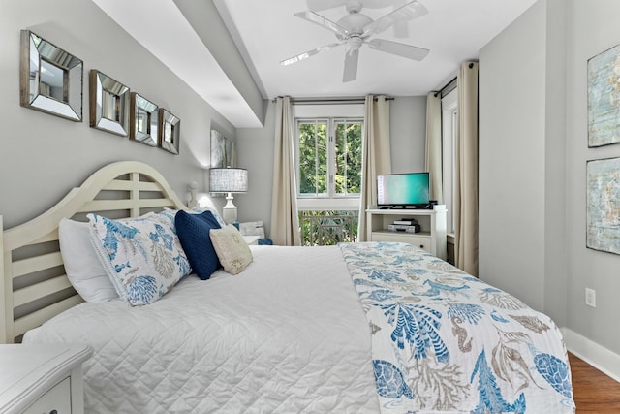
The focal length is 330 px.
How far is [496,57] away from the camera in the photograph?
289 centimetres

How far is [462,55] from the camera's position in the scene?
3258 millimetres

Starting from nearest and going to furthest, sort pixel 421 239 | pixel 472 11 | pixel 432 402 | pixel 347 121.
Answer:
1. pixel 432 402
2. pixel 472 11
3. pixel 421 239
4. pixel 347 121

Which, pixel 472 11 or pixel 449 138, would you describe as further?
pixel 449 138

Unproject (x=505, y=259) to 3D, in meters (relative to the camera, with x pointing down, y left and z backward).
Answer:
(0.44, -1.65, -2.81)

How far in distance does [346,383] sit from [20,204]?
4.52 feet

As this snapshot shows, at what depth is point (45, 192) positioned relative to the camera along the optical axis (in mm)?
1394

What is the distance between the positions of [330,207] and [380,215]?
696 millimetres

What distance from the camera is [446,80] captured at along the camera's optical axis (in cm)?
399

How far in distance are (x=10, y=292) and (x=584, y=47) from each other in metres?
3.23

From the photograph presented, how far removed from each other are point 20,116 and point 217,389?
125 centimetres

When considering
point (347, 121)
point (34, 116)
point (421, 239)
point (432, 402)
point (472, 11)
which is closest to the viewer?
point (432, 402)

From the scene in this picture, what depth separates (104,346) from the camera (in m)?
1.15

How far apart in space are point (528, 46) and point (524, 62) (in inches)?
4.4

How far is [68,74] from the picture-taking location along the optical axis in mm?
1484

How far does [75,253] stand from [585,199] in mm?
2857

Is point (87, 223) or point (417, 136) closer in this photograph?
point (87, 223)

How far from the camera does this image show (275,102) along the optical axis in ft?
15.0

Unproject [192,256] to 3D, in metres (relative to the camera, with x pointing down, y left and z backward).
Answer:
(0.27, 0.64, -1.81)

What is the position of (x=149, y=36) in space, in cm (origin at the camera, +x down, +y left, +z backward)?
(-104, 98, -204)

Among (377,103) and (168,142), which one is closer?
(168,142)

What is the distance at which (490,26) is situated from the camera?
8.91 feet

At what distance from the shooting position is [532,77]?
242 centimetres
